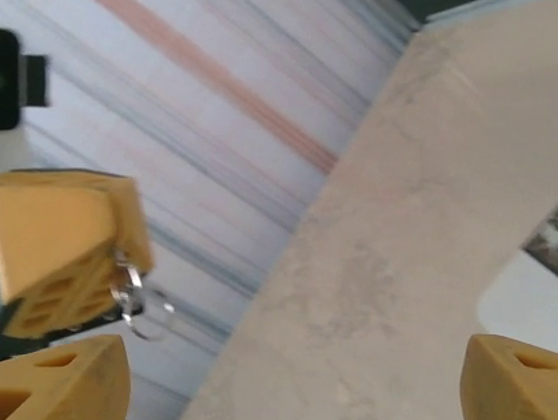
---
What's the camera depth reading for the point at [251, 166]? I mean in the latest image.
777 mm

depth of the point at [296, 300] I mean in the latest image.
642 mm

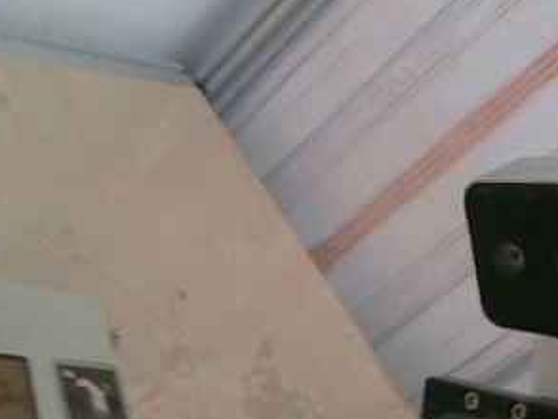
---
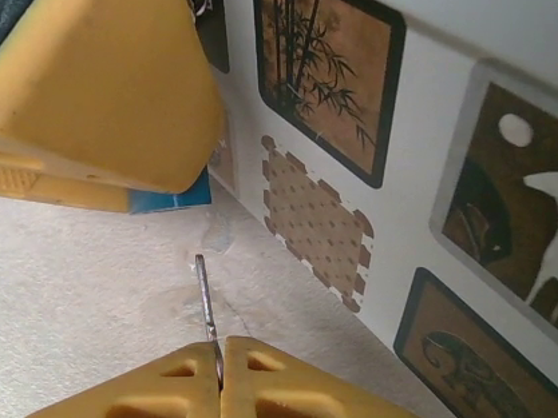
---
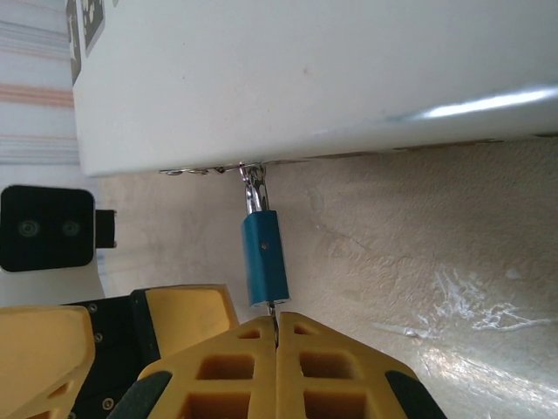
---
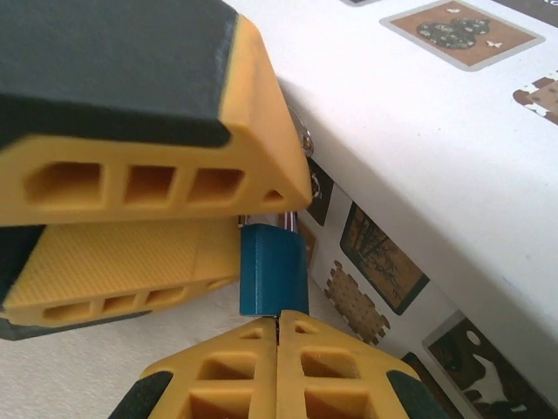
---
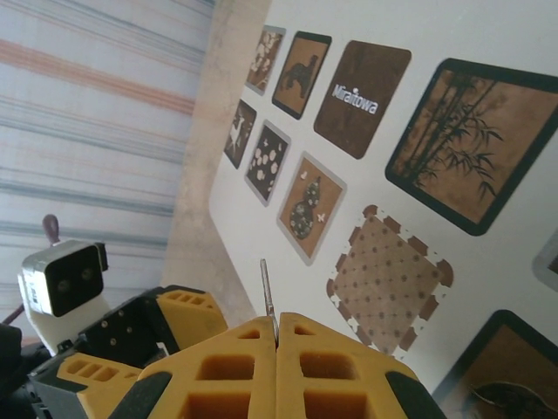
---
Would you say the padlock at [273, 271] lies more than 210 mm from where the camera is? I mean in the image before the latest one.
No

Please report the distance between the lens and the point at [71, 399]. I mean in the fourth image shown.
97 mm

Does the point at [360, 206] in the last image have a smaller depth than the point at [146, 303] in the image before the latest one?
No

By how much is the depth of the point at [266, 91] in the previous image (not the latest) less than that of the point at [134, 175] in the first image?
653 mm

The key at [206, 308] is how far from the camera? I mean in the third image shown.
147 mm

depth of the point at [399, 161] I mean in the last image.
109 mm

